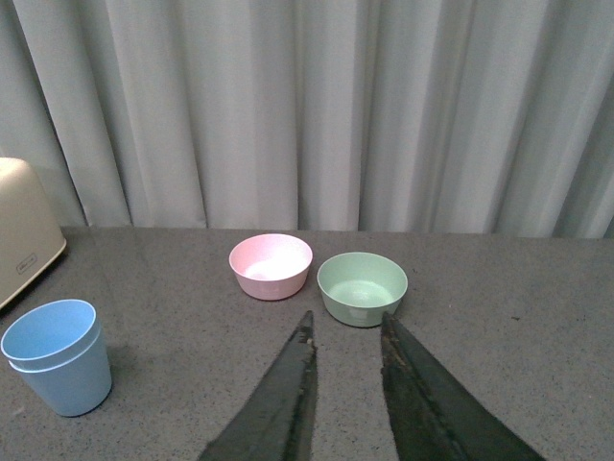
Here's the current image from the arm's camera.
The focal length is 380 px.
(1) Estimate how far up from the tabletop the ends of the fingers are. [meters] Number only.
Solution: 0.285
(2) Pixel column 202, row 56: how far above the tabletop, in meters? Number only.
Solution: 0.302
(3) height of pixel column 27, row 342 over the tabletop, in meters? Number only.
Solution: 0.083
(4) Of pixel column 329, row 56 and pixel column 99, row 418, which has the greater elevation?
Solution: pixel column 329, row 56
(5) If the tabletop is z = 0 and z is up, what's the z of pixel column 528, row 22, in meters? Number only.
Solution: 0.347
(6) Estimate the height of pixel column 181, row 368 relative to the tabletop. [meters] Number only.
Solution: 0.000
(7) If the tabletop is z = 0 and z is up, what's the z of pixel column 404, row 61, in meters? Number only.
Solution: 0.293
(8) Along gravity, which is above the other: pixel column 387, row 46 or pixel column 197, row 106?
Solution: pixel column 387, row 46
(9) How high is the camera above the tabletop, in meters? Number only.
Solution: 0.355
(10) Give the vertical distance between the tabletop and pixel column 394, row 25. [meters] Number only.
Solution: 0.343
